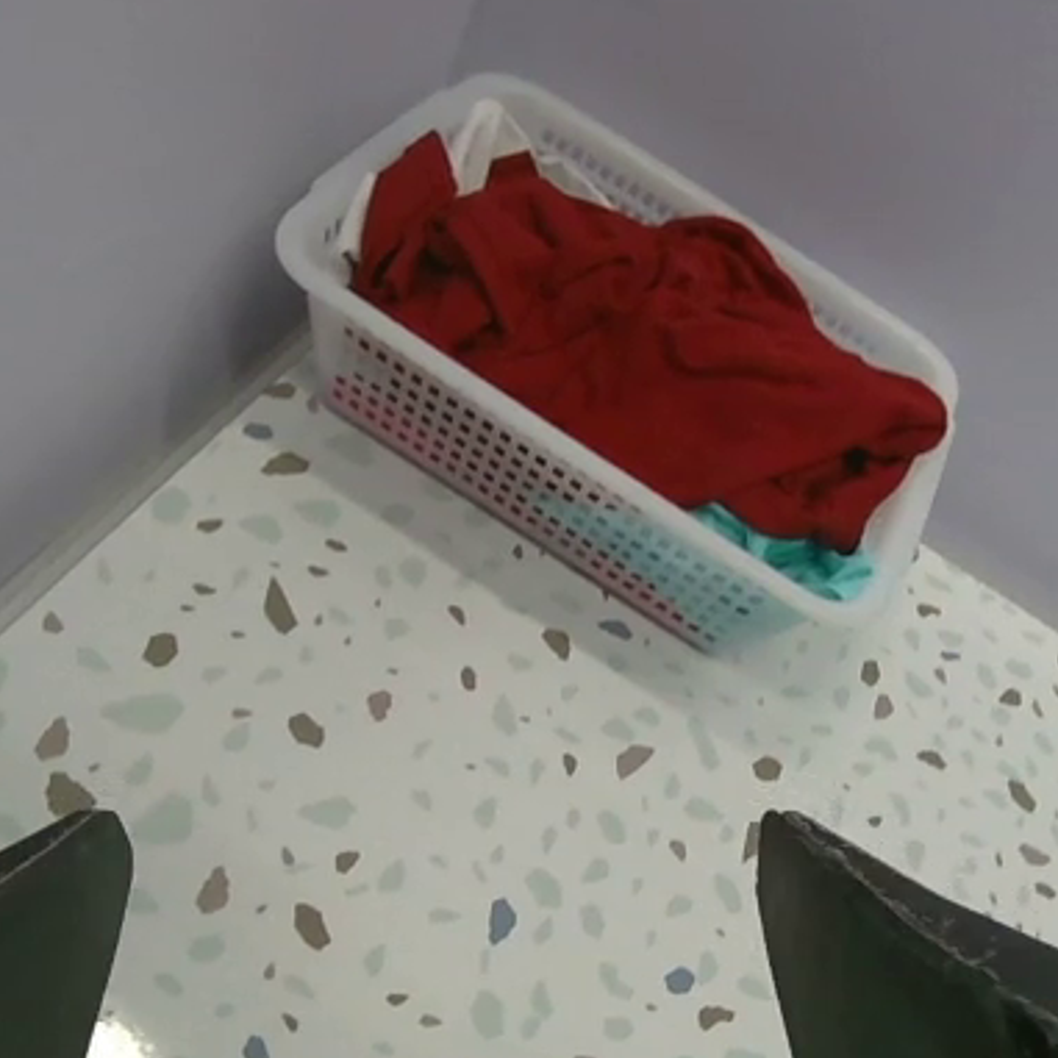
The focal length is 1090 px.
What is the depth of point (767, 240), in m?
0.657
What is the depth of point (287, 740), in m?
0.493
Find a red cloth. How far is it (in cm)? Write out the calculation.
Pixel: (662, 340)
Endpoints: (399, 160), (895, 488)
Apparent size = √((895 - 399)² + (488 - 160)²) = 595 px
Real size ≈ 30.9 cm
Depth = focal length × real size / apparent size = 1090 × 30.9 / 595 = 56.6 cm
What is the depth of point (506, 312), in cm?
54.6
